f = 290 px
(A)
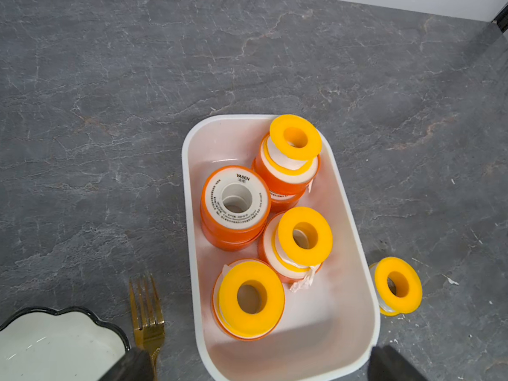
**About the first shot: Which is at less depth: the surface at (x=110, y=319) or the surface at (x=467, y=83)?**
the surface at (x=110, y=319)

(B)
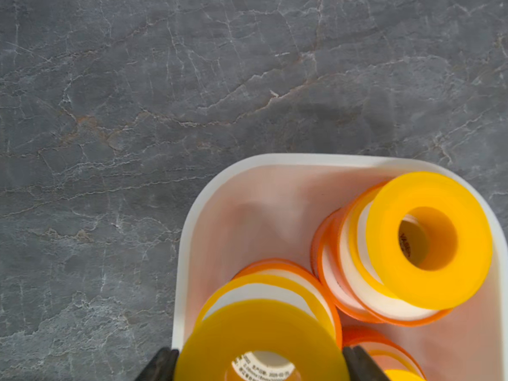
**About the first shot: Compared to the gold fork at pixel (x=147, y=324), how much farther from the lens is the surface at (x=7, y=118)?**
roughly 6.1 centimetres

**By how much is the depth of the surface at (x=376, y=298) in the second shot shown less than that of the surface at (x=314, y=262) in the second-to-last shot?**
12.5 centimetres

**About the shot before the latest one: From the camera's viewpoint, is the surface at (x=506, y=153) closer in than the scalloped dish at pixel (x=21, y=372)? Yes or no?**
no

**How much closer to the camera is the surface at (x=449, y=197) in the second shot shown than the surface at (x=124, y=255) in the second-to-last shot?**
15.9 centimetres

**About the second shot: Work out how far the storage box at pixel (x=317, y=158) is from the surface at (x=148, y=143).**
roughly 13.7 centimetres

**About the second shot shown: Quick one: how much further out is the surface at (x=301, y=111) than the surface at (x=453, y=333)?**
roughly 5.6 centimetres

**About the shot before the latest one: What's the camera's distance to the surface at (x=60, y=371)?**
roughly 23.4 centimetres

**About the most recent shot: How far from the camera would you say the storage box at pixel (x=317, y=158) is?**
roughly 14.9 centimetres

